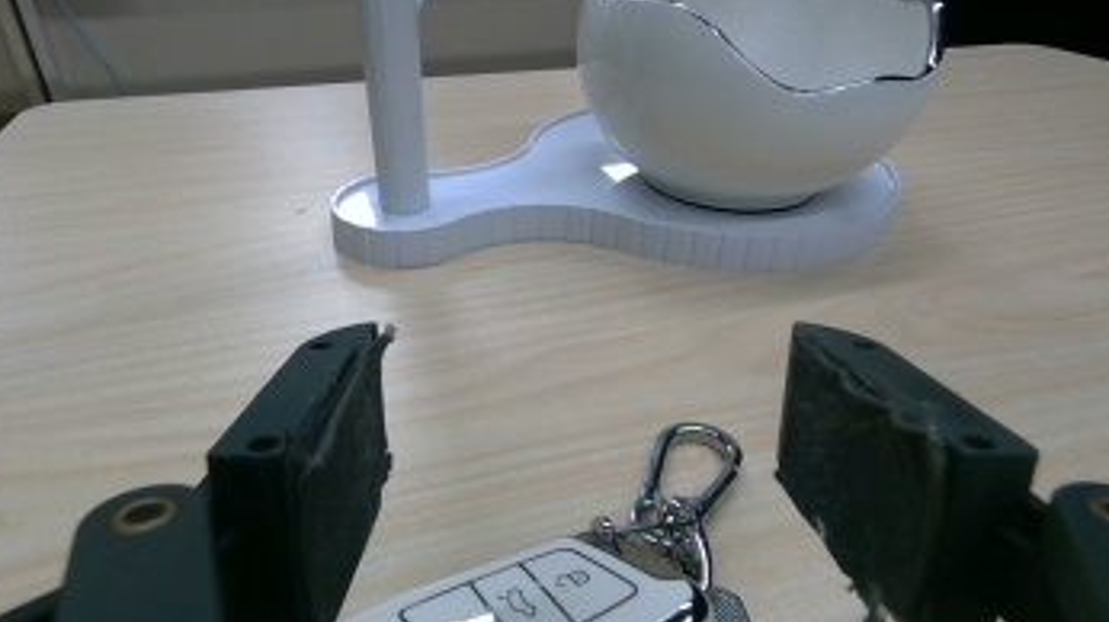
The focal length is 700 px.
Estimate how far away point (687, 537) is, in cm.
15.6
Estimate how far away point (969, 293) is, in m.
0.254
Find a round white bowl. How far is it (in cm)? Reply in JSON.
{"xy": [729, 110], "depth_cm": 22.8}
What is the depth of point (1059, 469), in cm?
18.0
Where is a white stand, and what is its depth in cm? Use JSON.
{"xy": [565, 190], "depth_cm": 28.3}
